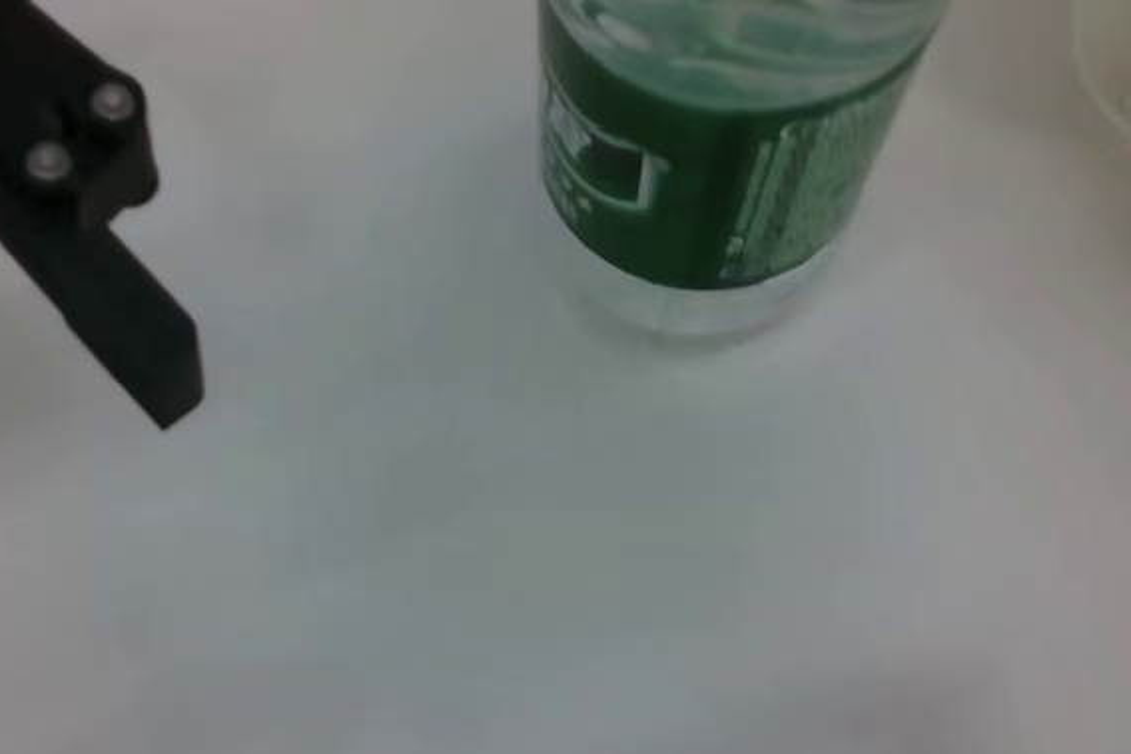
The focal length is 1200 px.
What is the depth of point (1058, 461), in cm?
22.8
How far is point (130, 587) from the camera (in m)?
0.228
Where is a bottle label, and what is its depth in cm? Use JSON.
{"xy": [733, 150], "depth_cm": 16.9}
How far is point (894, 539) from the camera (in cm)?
22.4
